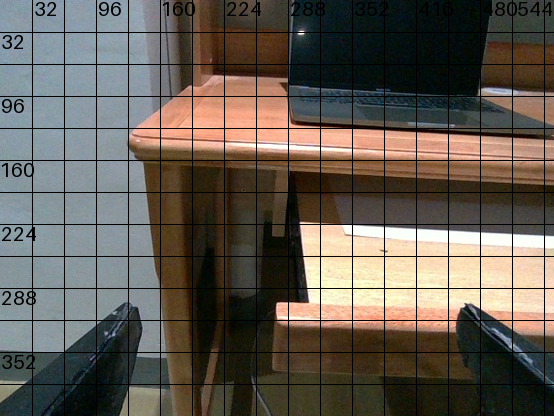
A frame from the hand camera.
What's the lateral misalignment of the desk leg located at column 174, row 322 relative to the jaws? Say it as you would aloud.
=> left: twelve centimetres
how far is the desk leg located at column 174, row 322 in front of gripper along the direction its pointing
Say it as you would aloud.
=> twenty-nine centimetres
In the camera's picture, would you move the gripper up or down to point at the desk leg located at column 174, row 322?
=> down
